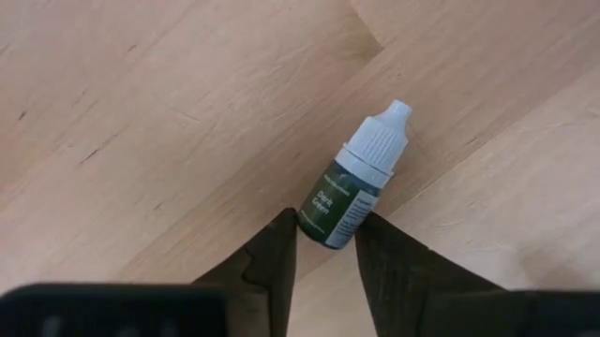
The width of the dark food coloring bottle is 1.7 cm.
In the real world, the longest dimension of the dark food coloring bottle is about 5.2 cm.
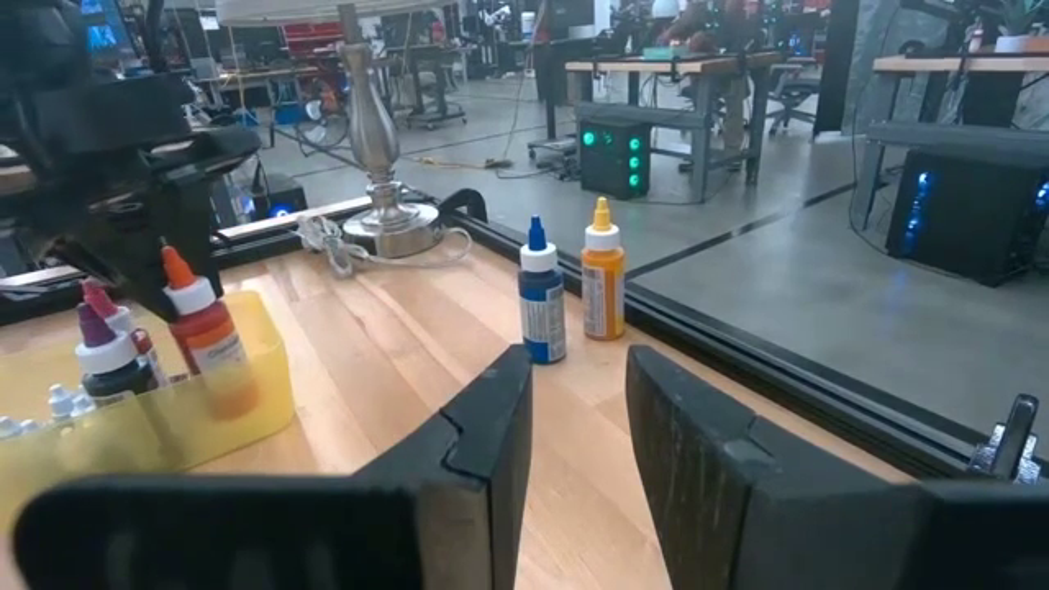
The width of the blue bottle at column 541, row 281 is 3.4 cm.
In the real world, the longest dimension of the orange-yellow bottle at column 602, row 253 is about 12.2 cm.
